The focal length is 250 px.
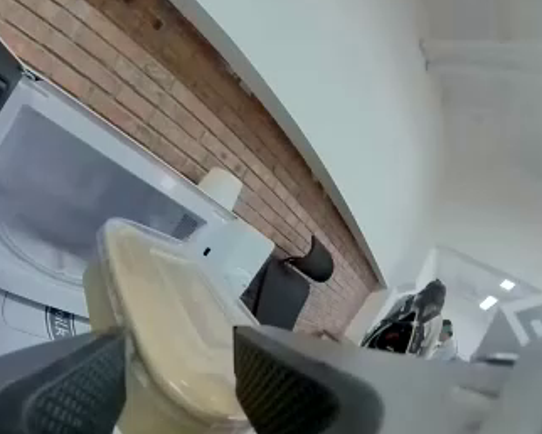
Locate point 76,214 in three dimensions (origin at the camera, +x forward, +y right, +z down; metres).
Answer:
(0.430, -0.405, -0.002)

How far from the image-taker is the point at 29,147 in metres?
0.322

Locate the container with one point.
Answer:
[169, 347]

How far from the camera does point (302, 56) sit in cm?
82.0

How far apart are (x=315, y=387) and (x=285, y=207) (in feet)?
3.812

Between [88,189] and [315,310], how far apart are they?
1.820 metres

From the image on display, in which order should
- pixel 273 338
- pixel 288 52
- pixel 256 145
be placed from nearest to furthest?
pixel 273 338
pixel 288 52
pixel 256 145

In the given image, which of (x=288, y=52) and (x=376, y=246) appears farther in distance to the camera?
(x=376, y=246)

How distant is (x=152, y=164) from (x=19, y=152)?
33.0cm

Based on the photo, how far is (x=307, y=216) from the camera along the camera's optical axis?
138.7 cm

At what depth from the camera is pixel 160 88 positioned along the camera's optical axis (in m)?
0.643

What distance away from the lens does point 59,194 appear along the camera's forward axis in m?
0.394

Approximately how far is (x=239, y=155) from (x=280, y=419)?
909 mm

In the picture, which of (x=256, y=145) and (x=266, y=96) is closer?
(x=266, y=96)

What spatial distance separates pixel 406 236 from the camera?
246.9cm

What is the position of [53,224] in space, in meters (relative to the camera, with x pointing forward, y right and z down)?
(0.348, -0.390, 0.019)

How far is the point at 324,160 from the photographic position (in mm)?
1095

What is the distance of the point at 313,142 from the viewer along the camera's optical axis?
1.007 metres
